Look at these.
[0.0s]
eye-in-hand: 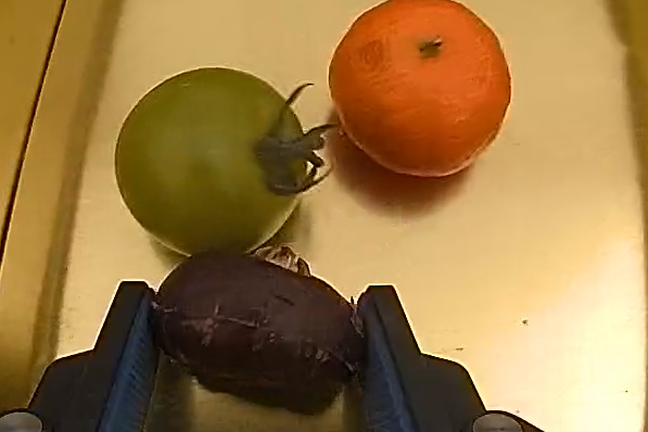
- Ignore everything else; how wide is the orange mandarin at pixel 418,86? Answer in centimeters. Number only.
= 3.7
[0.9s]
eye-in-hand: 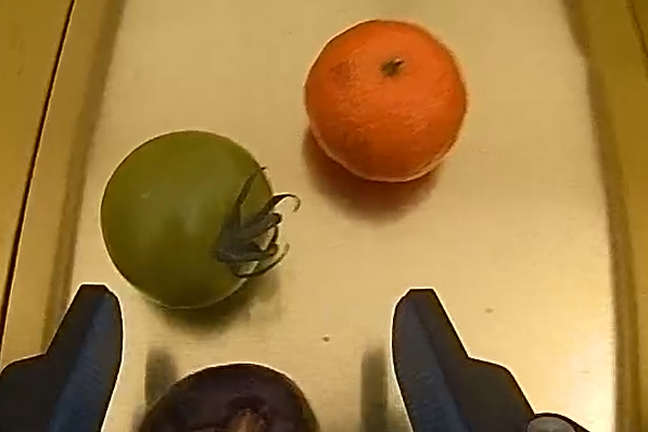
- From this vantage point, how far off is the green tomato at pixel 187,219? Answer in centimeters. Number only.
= 12.9
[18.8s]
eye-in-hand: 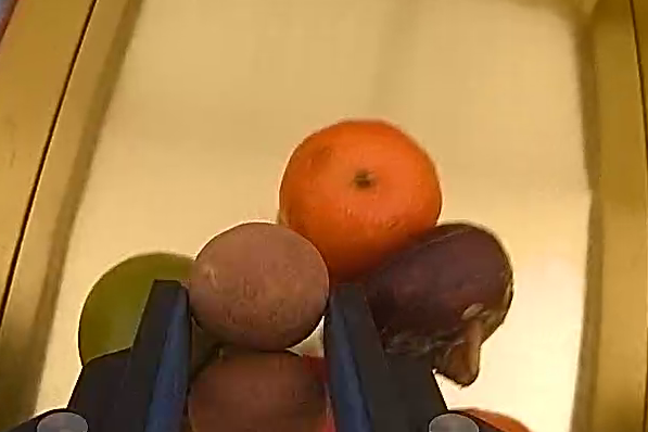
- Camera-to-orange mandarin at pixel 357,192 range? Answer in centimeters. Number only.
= 14.5
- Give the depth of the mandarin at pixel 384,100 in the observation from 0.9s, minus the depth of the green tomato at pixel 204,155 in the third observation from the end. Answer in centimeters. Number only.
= 2.8
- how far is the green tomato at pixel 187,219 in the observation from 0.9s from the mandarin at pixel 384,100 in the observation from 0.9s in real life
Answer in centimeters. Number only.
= 5.1
